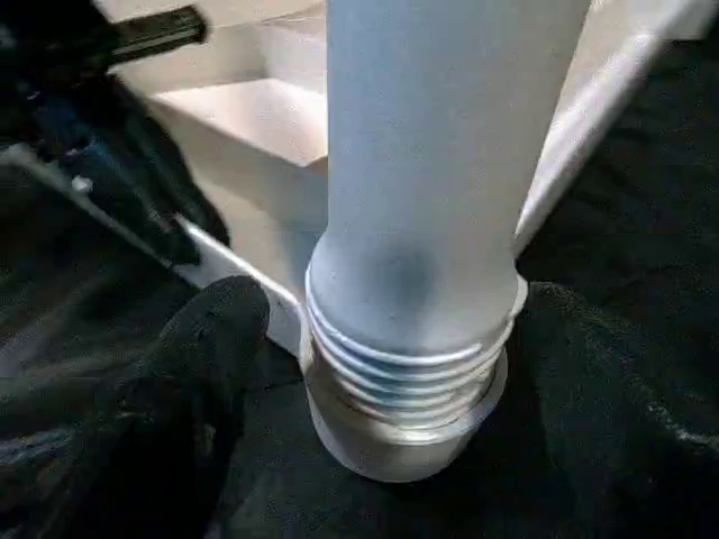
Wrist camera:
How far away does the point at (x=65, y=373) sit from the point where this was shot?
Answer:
About 0.158 meters
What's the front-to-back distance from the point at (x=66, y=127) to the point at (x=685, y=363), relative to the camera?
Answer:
About 0.029 meters
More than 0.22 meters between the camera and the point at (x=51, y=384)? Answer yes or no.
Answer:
No
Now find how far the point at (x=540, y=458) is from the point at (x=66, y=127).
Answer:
About 0.185 meters
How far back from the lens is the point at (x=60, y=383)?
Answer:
About 0.155 meters
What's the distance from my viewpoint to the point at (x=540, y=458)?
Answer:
About 0.143 meters
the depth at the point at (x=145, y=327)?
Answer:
About 0.173 meters
